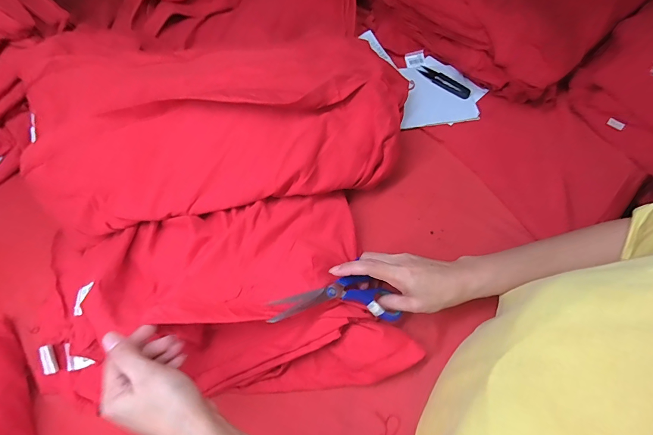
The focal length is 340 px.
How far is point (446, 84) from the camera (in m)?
0.567
